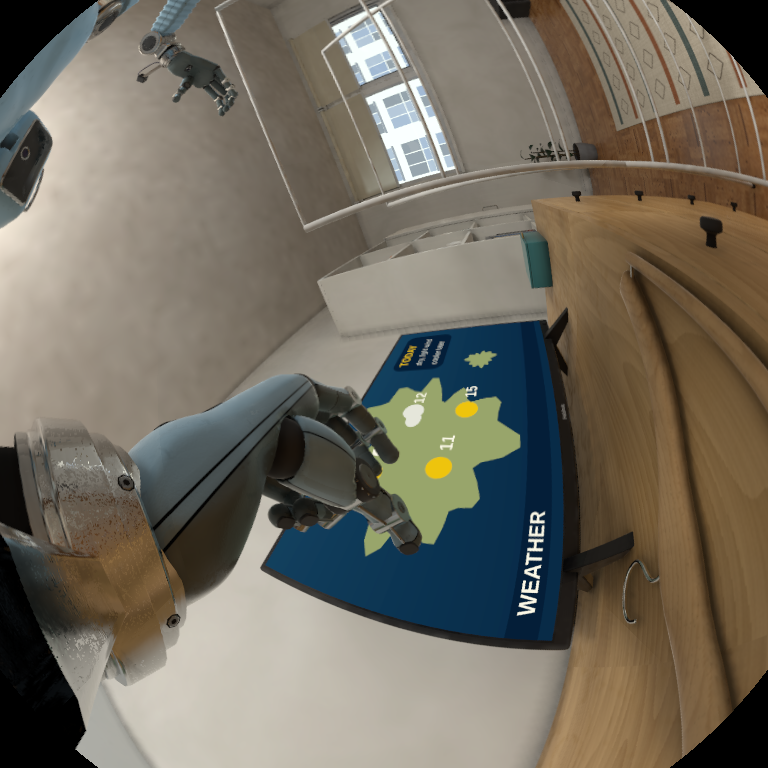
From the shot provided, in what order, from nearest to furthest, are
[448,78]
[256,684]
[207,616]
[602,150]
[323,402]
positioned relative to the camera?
[323,402] → [256,684] → [207,616] → [602,150] → [448,78]

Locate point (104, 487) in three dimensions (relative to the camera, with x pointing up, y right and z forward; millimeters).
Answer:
(-18, -49, 31)

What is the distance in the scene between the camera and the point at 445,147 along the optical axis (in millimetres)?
9452

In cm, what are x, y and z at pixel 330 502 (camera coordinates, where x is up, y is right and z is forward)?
(-5.3, -2.4, 12.1)

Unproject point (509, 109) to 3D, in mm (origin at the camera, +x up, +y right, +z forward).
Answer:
(2450, 1120, 1558)

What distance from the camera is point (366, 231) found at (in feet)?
9.35

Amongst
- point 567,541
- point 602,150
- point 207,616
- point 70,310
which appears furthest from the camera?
point 602,150

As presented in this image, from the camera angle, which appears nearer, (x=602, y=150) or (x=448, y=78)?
(x=602, y=150)

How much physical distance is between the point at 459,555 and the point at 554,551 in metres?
0.12

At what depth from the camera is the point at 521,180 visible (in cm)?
198.0

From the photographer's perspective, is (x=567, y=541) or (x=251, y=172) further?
(x=251, y=172)

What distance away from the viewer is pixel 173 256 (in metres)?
1.12

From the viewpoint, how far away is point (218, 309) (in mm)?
1406

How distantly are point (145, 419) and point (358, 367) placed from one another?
104.5cm

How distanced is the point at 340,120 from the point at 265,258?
6.324ft

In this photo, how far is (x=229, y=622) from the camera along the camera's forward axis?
0.43 metres

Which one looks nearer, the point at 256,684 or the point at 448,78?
the point at 256,684

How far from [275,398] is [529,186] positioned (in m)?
2.96

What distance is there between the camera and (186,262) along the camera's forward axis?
119.6 centimetres

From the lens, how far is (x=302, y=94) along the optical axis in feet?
6.03

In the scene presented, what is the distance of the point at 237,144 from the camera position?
1350 millimetres

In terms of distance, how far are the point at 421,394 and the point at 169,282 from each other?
1387 mm

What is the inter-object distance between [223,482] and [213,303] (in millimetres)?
1670
